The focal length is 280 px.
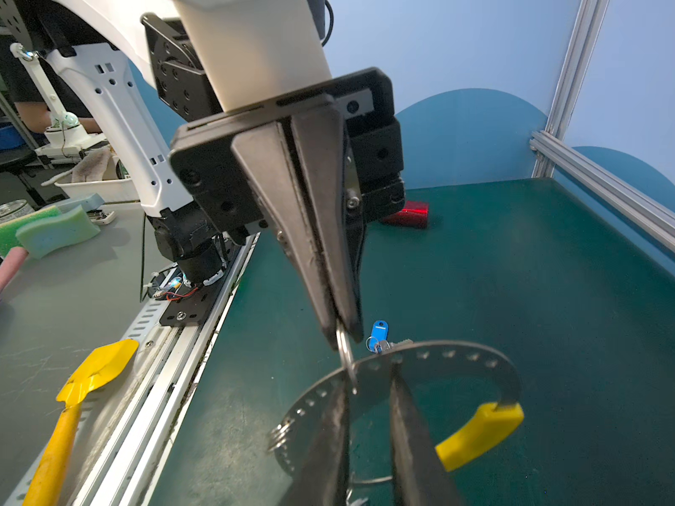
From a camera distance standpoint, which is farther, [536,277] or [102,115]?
[536,277]

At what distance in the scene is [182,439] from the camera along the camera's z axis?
35.2 centimetres

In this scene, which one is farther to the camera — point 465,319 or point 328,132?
point 465,319

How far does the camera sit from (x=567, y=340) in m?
0.36

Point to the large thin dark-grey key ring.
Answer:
(452, 356)

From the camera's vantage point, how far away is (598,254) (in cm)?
46.5

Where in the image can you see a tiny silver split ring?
(346,356)

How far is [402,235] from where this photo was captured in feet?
1.91

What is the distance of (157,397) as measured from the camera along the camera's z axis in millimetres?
394

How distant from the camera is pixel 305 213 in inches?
4.00

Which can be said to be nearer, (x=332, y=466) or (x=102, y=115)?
(x=332, y=466)

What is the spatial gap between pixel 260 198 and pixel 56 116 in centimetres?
154.1

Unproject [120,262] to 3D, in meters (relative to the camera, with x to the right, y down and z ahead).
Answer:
(-0.439, 0.017, 0.626)

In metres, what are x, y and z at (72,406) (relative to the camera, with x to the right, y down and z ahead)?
(-0.304, 0.165, 0.370)

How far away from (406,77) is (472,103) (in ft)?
0.56

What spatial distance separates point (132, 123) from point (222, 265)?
0.25 m

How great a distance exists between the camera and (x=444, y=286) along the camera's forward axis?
0.46 metres

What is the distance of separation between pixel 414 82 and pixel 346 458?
0.70 m

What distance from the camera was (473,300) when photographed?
43.4 centimetres
